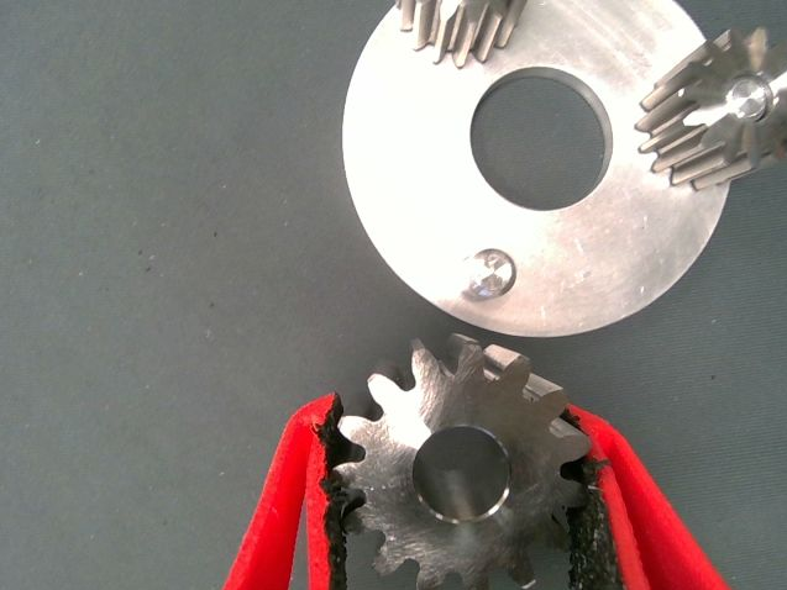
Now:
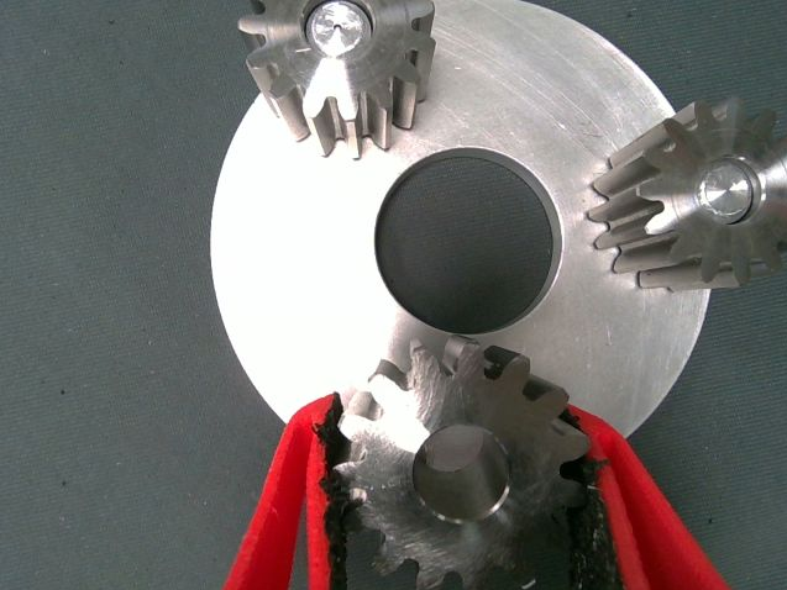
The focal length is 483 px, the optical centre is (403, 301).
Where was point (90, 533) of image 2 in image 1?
[233, 345]
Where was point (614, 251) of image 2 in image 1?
[654, 155]
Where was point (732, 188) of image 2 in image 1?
[752, 96]
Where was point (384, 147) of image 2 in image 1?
[482, 60]
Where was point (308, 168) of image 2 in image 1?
[422, 73]
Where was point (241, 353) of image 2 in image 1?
[362, 210]
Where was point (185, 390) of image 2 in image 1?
[313, 240]
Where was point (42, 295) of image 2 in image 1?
[208, 159]
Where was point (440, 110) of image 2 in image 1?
[527, 35]
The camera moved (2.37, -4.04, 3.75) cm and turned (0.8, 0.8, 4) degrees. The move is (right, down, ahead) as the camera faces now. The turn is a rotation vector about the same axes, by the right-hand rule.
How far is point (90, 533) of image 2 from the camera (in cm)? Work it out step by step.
In image 1: (233, 345)
Lens distortion: small
Corrected for the turn = (233, 345) rotated by (-0.8, -0.8, -4) degrees = (229, 364)
Parallax in y = 364 - 533 = -169 px
Pixels from centre = 364 - 301 = 63 px
Depth = (focal length · move down - pixels from centre · move ahead) / parallax = (483 · (-4.04) - 63 · 3.75) / (-169) = (-1951.32 - 236.25) / (-169) = -2187.57 / (-169) = 12.9 cm
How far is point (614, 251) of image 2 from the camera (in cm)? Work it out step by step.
In image 1: (654, 155)
Lens distortion: small
Corrected for the turn = (654, 155) rotated by (-0.8, -0.8, -4) degrees = (634, 147)
Parallax in y = 147 - 251 = -104 px
Pixels from centre = 147 - 301 = -154 px
Depth = (focal length · move down - pixels from centre · move ahead) / parallax = (483 · (-4.04) - (-154) · 3.75) / (-104) = (-1951.32 - (-577.5)) / (-104) = -1373.82 / (-104) = 13.2 cm
